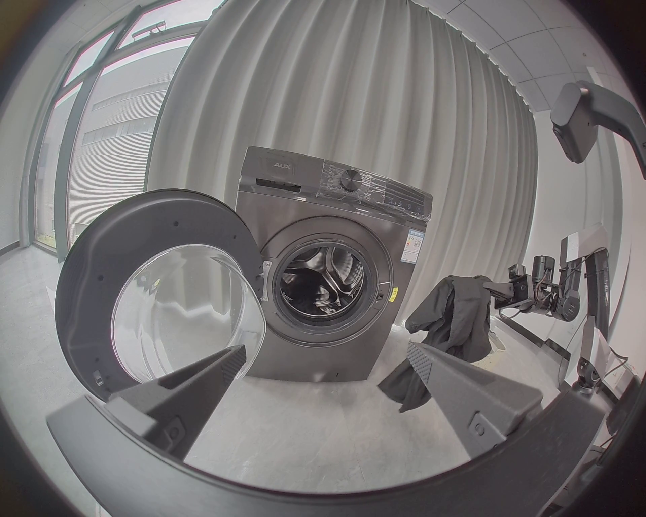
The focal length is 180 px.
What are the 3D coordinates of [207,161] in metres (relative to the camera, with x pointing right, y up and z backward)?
(-0.563, 0.470, -0.690)

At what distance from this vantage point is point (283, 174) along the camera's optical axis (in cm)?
41.8

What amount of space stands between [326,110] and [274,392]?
1.33m

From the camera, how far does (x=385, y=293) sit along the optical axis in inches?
22.65

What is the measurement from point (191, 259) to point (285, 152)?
0.34m

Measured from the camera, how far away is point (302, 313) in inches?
24.92

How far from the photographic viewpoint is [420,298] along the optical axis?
1.20 meters

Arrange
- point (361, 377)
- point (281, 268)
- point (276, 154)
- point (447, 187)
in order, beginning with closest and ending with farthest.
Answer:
point (276, 154) < point (281, 268) < point (361, 377) < point (447, 187)

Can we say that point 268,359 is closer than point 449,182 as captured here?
Yes

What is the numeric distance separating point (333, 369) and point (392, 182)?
72.4 centimetres

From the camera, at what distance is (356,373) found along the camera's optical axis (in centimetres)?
67.2

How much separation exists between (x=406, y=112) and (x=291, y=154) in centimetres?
88.3

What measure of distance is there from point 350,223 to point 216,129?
0.81 m

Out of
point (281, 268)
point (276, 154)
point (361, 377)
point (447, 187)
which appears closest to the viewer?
point (276, 154)

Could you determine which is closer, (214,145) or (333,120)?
(214,145)

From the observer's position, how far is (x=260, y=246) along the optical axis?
474 millimetres

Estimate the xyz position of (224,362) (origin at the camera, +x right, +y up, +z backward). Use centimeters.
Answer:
(-5.0, -5.4, -7.5)

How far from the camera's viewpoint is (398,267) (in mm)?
548

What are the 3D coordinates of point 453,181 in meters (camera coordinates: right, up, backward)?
(0.888, 0.518, -0.959)

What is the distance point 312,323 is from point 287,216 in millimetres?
376

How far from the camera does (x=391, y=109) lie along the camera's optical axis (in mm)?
759

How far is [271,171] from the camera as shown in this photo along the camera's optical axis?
41.2 cm
